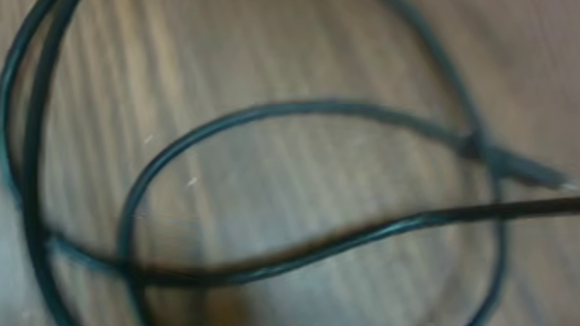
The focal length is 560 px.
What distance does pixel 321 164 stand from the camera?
0.190 meters

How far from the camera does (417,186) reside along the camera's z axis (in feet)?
0.650

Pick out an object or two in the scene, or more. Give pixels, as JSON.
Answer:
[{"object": "cables", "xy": [45, 255]}]

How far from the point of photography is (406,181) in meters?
0.197

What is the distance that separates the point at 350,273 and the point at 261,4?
0.313 ft

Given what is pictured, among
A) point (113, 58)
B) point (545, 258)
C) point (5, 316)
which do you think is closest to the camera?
point (5, 316)

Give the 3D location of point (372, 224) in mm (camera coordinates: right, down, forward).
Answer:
(27, 21, 191)

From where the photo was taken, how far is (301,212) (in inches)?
7.29

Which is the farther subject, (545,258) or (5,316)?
(545,258)

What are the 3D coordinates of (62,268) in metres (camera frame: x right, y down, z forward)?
(-0.070, 0.033, 0.161)

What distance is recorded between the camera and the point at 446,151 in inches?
7.99

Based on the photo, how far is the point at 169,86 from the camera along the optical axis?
17.9cm

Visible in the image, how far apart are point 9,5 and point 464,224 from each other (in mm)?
168

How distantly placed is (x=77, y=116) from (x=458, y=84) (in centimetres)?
13.1

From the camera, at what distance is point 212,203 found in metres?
0.177

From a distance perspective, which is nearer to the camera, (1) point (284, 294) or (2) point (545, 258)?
(1) point (284, 294)

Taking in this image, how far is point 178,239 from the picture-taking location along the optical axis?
17.3 cm

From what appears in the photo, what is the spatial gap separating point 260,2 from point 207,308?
0.104m
